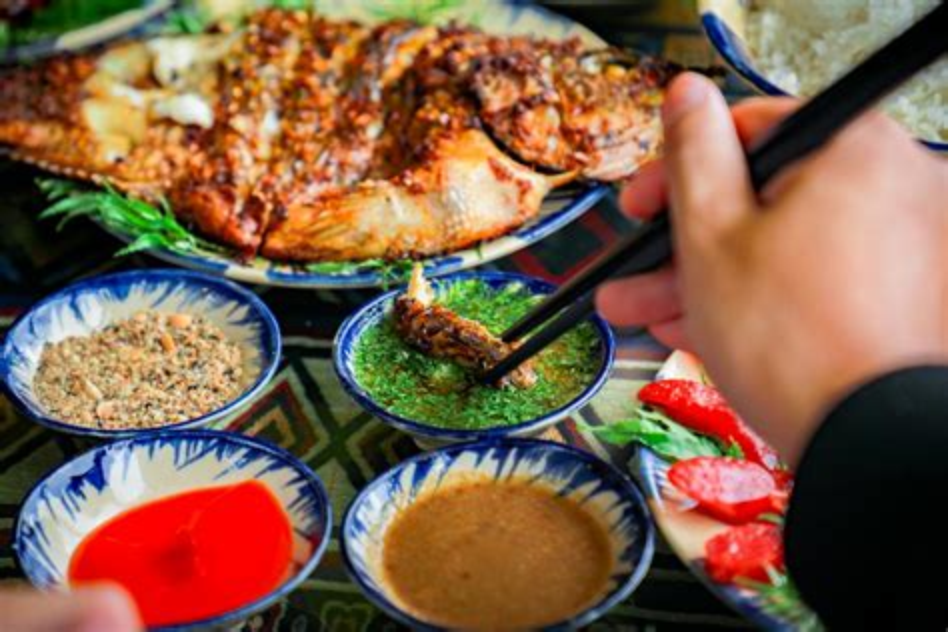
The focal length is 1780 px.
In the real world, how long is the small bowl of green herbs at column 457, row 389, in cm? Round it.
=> 10 centimeters
